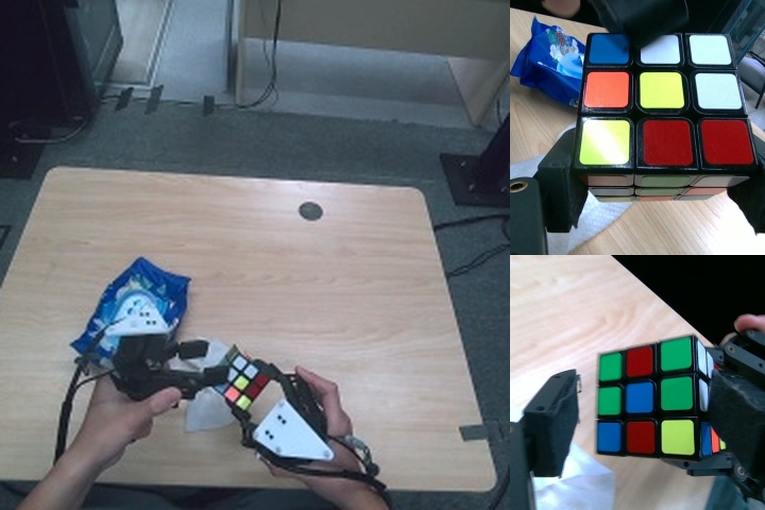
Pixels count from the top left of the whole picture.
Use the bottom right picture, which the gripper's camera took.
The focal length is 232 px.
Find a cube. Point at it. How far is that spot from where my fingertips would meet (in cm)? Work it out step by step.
Where the fingertips would meet: at (640, 386), depth ≈ 11.2 cm
Cube: at (642, 395), depth ≈ 11.7 cm
Ahead = object depth - fingertip depth = 11.7 - 11.2 = 0.5 cm
Right of the fingertips ≈ 0.1 cm
Down from the fingertips ≈ 0.5 cm
Straight-line distance = √(ahead² + right² + down²) = √(0.5² + 0.1² + 0.5²) = 0.7 cm
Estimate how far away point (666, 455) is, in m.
0.105
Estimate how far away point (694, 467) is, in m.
0.141
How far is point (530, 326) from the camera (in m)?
0.278
